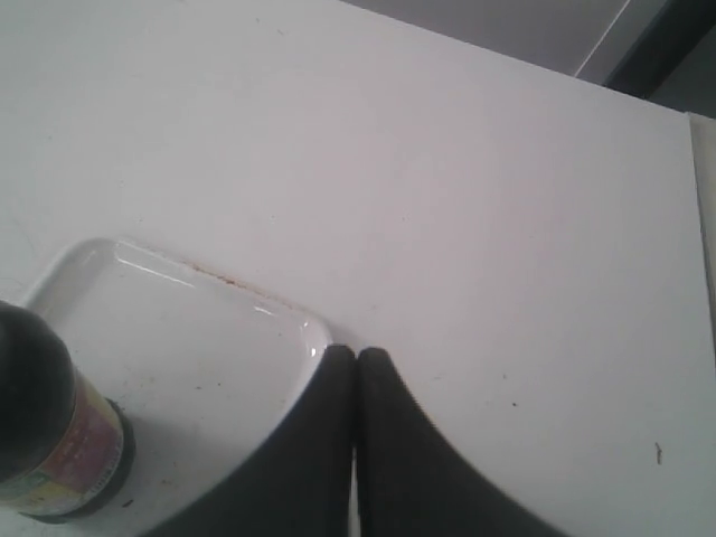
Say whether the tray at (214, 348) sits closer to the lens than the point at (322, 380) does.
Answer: No
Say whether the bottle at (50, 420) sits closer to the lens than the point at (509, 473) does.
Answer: Yes
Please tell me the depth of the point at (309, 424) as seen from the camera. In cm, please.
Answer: 8.5 cm
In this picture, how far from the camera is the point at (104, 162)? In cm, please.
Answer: 42.2 cm
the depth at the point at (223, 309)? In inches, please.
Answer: 14.8 in
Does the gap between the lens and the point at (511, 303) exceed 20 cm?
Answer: Yes
